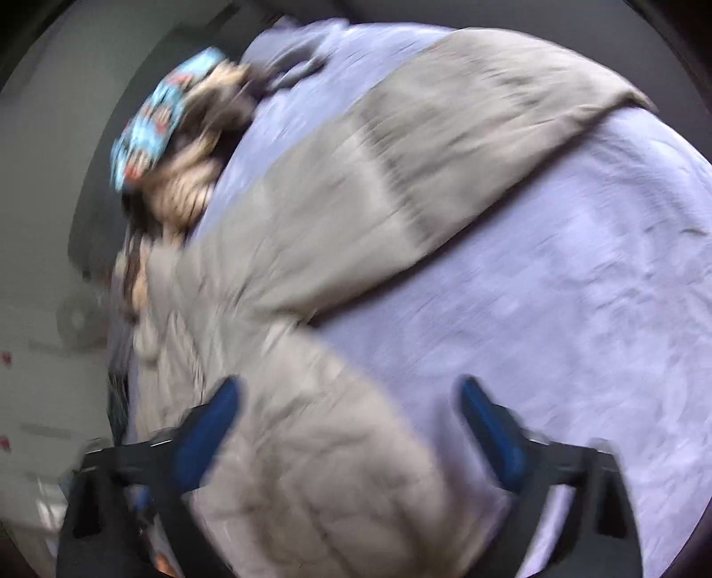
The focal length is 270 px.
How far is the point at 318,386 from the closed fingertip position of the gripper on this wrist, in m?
0.022

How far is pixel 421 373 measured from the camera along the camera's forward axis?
0.433ft

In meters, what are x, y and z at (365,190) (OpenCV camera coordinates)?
(0.008, -0.063, 0.147)

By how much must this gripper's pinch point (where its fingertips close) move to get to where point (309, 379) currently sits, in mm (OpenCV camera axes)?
(-23, 5, 14)

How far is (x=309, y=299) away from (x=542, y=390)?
0.129 metres

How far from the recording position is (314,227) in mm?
164

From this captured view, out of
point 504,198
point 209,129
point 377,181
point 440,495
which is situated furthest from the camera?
point 209,129

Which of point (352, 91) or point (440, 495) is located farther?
point (352, 91)

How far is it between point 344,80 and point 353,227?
206 millimetres

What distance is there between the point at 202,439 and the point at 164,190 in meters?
0.472

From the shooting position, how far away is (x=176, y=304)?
30.0cm

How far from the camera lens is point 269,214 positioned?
0.649 ft

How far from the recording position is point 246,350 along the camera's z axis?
0.593 ft

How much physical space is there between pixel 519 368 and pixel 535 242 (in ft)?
0.193

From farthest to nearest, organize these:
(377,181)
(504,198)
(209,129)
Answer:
(209,129) > (377,181) > (504,198)

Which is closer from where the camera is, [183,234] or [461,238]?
[461,238]

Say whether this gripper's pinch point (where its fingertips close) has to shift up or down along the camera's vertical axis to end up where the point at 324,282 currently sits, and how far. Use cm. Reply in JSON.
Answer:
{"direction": "up", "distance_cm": 4.7}

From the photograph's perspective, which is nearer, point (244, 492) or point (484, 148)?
point (484, 148)

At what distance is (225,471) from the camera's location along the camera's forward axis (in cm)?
17.4

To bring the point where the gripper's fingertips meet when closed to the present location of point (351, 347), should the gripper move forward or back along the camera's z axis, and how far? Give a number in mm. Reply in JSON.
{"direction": "forward", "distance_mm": 31}

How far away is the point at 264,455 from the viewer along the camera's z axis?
152mm

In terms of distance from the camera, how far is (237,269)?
206 mm

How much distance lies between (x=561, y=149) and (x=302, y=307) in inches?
6.94

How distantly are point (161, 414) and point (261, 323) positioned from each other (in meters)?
0.341

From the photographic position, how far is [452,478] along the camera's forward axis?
0.349 ft

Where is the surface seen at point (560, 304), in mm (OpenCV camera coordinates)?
(92, 1, 94)

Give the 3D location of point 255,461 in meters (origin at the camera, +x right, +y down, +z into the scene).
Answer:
(-0.065, 0.108, 0.157)
